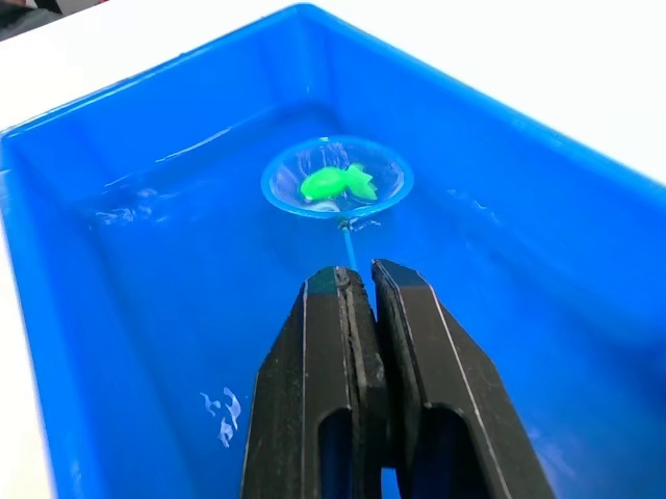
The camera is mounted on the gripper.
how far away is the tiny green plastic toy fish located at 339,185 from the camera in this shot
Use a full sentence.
The distance from the camera to the tiny green plastic toy fish located at 339,185 is 20.1 cm.
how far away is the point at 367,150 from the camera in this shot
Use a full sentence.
The distance from the camera to the point at 367,150 is 20.9 cm.
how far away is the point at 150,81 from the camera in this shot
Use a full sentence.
The distance from the camera to the point at 150,81 is 22.2 cm.
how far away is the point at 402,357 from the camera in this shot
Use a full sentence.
The distance from the camera to the point at 402,357 is 6.3 cm.
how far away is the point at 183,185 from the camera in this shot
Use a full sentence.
The distance from the camera to the point at 183,185 is 24.7 cm.
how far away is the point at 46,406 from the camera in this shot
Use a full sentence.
The distance from the camera to the point at 46,406 is 10.4 cm.
